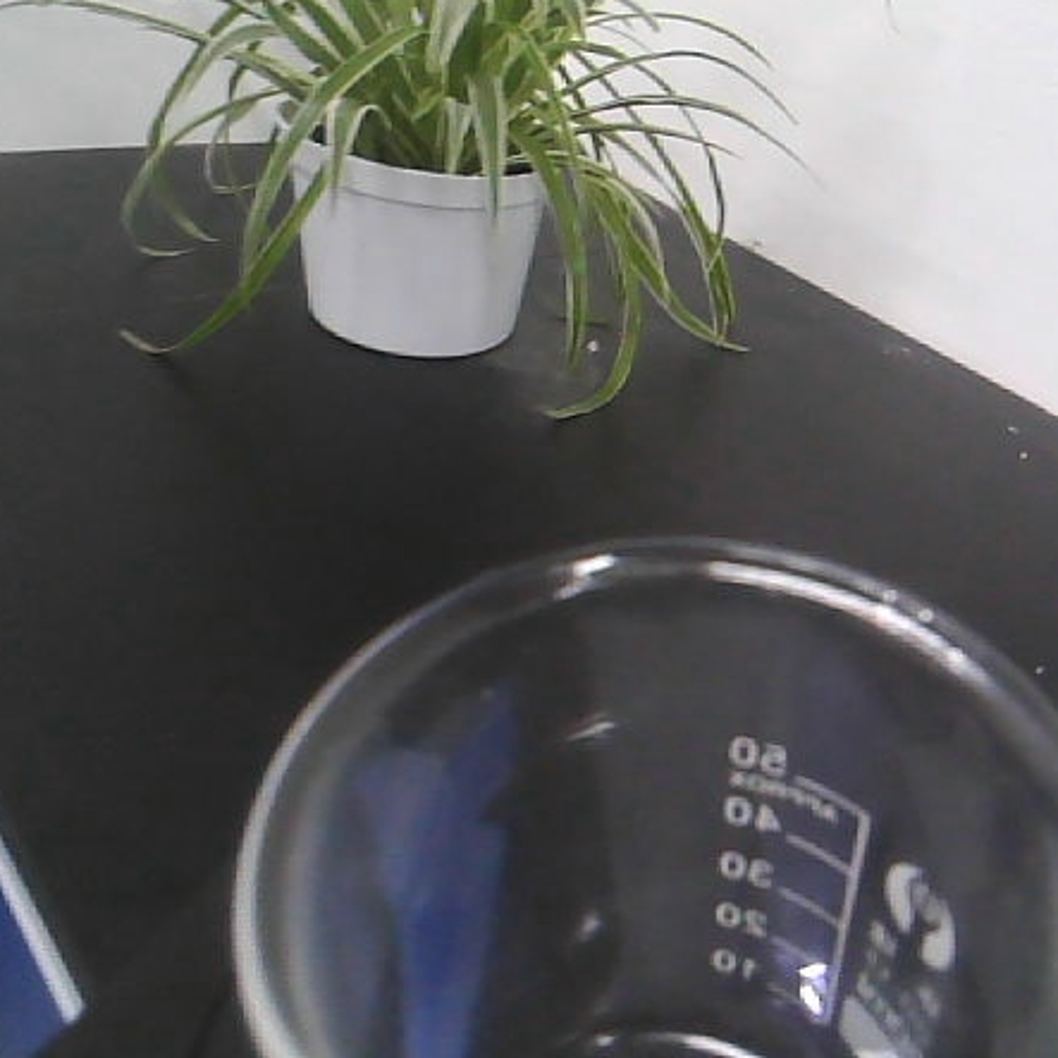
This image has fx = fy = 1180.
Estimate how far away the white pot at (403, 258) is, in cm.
77.1
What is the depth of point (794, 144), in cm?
106.9
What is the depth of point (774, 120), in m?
1.079
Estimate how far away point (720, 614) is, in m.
0.111
